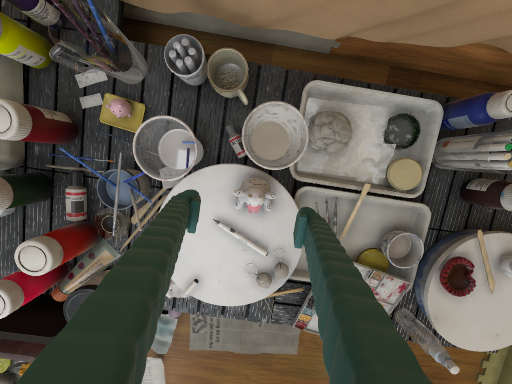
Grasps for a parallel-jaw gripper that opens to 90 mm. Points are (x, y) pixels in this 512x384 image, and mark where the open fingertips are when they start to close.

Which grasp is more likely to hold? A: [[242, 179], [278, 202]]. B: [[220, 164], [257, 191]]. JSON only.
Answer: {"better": "A", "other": "finger_hits_object"}

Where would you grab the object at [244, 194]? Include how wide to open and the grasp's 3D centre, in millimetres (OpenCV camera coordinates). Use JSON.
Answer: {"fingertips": [[229, 195], [280, 190]], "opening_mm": 90, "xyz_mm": [-2, 2, 417]}

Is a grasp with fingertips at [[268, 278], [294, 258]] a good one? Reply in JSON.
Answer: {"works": false, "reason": "blocked"}

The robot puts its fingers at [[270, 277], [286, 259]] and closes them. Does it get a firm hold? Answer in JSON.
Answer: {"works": false, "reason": "blocked"}

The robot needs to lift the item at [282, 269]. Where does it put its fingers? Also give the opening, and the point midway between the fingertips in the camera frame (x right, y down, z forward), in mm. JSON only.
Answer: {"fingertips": [[269, 264], [291, 275]], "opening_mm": 52, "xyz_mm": [49, 156, 478]}

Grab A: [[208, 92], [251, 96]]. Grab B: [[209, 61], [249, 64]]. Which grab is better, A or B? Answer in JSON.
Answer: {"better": "A", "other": "blocked"}

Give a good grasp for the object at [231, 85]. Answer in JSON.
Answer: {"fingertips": [[210, 90], [252, 75]]}

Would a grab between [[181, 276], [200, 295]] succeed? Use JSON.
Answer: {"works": true}

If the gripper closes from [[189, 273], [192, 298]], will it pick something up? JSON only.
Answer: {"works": false, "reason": "slips"}

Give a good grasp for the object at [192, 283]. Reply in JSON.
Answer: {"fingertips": [[185, 279], [198, 290]]}

